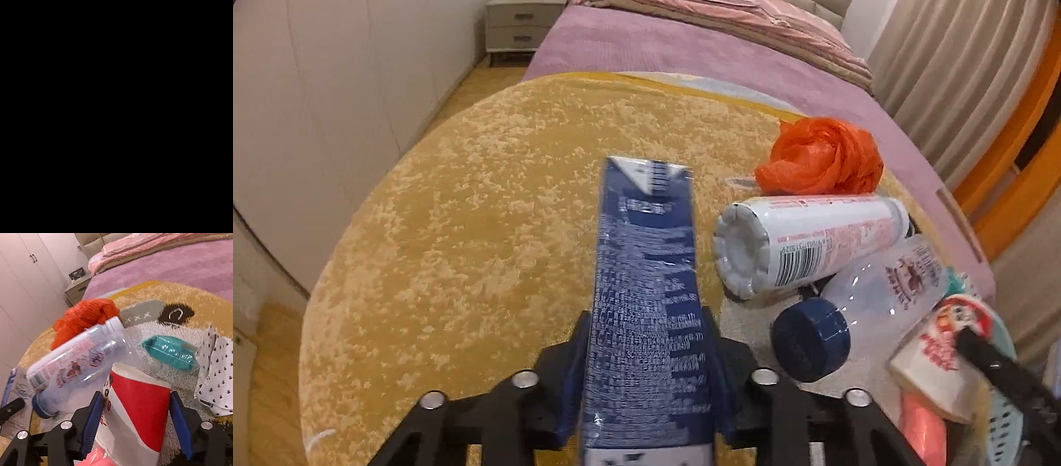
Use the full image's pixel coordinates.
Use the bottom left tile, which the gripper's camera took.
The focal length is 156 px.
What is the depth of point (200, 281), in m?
0.616
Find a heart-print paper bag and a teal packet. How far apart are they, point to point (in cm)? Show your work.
Heart-print paper bag: pixel (228, 373), depth ≈ 13.4 cm
Teal packet: pixel (170, 352), depth ≈ 14.0 cm
Difference across the image ≈ 6.3 cm
Depth difference = 14.0 - 13.4 = 0.6 cm
Distance = √(difference across the image² + depth difference²) = √(6.3² + 0.6²) = 6.3 cm
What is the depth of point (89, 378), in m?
0.150
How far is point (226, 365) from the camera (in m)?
0.138
